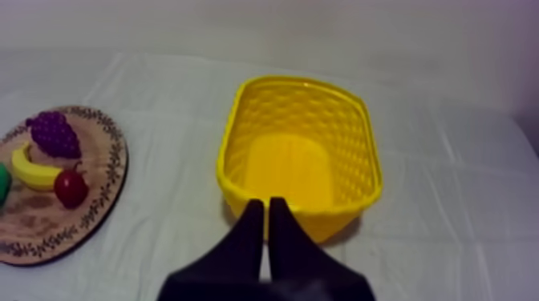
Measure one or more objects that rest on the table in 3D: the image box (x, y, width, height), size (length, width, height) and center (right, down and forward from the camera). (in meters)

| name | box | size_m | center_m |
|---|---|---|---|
| yellow plastic basket | [217, 76, 166, 167] | [0.219, 0.179, 0.108] | [0.036, 0.013, 0.399] |

